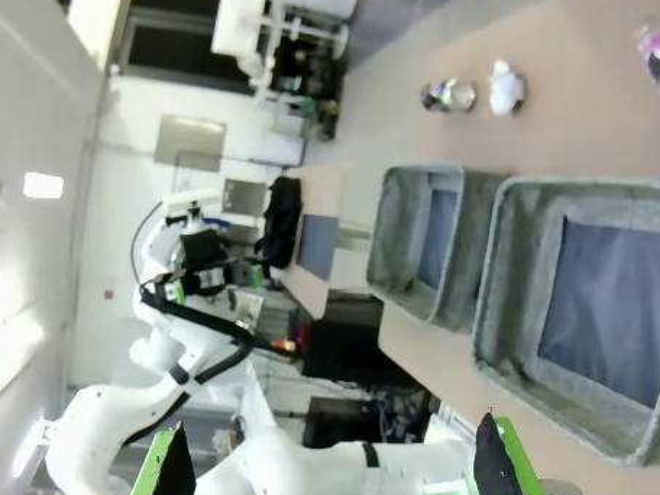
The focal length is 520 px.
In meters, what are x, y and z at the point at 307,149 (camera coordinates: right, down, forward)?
(-0.271, -1.230, 6.607)

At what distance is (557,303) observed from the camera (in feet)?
1.836

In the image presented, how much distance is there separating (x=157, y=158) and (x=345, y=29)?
281.1cm

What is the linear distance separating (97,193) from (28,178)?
8.267ft

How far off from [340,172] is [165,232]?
1.326 meters

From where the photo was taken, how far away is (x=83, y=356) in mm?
6190

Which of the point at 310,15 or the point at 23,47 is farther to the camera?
the point at 310,15

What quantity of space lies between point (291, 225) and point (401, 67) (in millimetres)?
1897

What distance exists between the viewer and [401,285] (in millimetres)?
944

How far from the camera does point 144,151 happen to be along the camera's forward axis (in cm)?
638.5

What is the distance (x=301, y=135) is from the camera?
6849mm

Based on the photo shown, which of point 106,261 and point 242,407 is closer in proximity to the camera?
point 242,407

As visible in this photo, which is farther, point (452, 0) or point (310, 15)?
point (310, 15)

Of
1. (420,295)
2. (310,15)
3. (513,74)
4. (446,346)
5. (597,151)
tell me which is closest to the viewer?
(597,151)

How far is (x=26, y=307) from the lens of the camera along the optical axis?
4.090m

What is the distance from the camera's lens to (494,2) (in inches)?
99.89

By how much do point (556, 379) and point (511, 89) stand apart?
383 millimetres

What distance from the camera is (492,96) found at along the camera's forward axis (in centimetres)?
69.4

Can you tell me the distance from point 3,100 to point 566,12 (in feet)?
11.283

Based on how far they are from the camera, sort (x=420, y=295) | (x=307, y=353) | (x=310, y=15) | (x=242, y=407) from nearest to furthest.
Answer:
1. (x=420, y=295)
2. (x=307, y=353)
3. (x=242, y=407)
4. (x=310, y=15)

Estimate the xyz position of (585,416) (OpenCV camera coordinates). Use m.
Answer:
(0.255, 0.160, 0.465)

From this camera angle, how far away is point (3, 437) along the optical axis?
11.410 feet

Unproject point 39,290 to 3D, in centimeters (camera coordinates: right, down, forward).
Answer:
(-271.8, 36.1, 446.9)
